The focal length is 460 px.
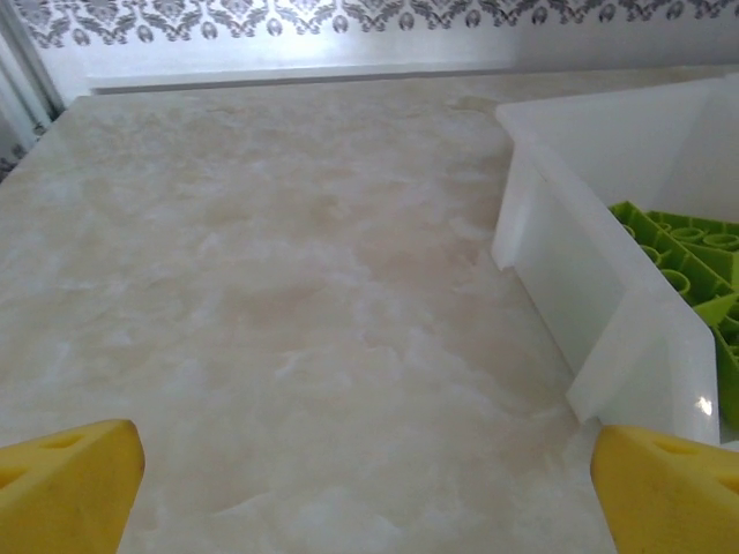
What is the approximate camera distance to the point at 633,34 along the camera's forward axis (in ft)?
1.352

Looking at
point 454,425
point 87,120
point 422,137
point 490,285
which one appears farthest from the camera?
point 87,120

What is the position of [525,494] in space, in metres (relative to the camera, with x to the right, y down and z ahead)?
(0.063, 0.082, 0.172)

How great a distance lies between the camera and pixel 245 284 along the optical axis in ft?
0.833

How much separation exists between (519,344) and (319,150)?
0.210m

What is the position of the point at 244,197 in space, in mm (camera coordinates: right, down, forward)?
(-80, -56, 308)

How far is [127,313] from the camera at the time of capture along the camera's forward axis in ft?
0.796

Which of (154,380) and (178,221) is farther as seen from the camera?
(178,221)

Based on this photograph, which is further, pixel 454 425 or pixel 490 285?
pixel 490 285

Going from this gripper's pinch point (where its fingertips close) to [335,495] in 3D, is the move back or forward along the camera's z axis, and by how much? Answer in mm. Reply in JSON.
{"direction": "forward", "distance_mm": 82}

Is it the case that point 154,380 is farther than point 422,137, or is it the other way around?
point 422,137

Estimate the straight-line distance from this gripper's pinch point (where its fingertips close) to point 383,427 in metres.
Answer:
0.104

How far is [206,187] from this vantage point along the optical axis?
319mm

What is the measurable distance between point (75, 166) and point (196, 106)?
11.4cm

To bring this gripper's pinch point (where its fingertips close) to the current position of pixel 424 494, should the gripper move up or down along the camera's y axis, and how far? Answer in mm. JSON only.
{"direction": "down", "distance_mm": 48}

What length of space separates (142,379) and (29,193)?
0.677 feet

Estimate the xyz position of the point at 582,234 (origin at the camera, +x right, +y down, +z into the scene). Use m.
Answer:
(0.084, -0.017, 0.171)

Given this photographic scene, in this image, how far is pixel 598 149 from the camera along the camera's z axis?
0.233 m

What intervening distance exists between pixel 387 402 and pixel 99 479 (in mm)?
135

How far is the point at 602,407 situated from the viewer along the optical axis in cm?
18.3

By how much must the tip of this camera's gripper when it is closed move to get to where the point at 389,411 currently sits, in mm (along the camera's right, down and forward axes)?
(11, 23, 104)

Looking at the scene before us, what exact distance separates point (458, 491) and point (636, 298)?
0.315 feet

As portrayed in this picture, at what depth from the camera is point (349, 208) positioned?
0.972 feet

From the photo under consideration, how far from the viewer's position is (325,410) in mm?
200

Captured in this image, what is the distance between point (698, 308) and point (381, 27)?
0.355 metres

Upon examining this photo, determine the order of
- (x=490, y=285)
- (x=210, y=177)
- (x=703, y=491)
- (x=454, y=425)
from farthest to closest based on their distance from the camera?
1. (x=210, y=177)
2. (x=490, y=285)
3. (x=454, y=425)
4. (x=703, y=491)

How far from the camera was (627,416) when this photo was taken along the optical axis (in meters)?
0.165
